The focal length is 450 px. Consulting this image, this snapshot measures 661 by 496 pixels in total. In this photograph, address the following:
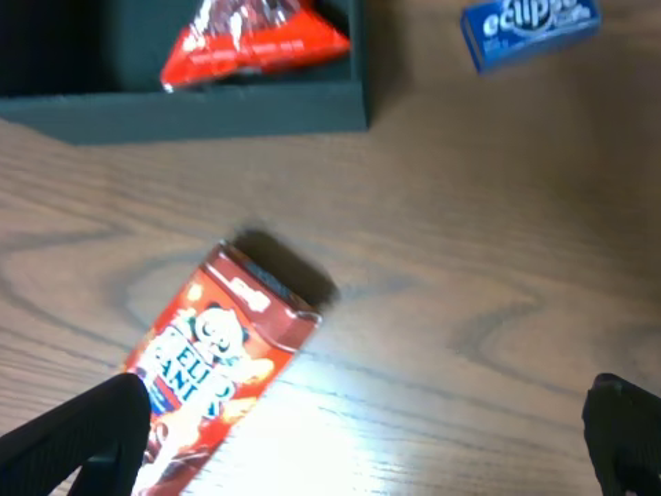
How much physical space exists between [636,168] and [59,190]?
386 millimetres

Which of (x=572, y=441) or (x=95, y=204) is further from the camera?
(x=95, y=204)

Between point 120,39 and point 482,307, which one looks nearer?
point 482,307

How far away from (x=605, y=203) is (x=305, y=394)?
0.230m

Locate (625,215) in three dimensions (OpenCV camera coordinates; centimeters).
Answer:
(19.0, -2.1, 27.1)

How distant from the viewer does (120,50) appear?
0.320 metres

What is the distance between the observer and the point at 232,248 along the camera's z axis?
27.4 cm

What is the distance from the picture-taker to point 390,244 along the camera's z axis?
0.949ft

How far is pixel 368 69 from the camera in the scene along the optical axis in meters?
0.298

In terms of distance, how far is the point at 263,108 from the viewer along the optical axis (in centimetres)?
24.6

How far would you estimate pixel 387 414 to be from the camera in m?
0.283

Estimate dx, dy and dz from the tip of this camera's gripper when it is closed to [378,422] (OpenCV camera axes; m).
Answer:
(0.024, 0.077, 0.189)

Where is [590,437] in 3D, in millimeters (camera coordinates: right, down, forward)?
(57, 41, 93)

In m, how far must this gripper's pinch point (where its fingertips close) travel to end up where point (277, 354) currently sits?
0.172

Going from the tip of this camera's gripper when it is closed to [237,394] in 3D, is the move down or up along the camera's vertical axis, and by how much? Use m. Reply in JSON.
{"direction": "down", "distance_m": 0.048}

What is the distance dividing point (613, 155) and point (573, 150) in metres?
0.026

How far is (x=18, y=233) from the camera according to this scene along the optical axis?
12.63 inches

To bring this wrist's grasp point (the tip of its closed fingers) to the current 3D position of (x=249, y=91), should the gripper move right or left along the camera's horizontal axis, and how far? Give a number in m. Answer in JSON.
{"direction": "left", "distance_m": 0.047}

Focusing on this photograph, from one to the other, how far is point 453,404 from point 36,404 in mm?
277

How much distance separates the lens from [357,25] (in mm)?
229

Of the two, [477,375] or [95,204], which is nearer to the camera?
[477,375]

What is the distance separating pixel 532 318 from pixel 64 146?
0.335m

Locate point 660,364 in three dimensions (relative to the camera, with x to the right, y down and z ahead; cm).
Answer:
(20.8, 7.3, 26.4)

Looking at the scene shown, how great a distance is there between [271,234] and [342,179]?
5.9cm

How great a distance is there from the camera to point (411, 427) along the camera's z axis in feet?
0.923
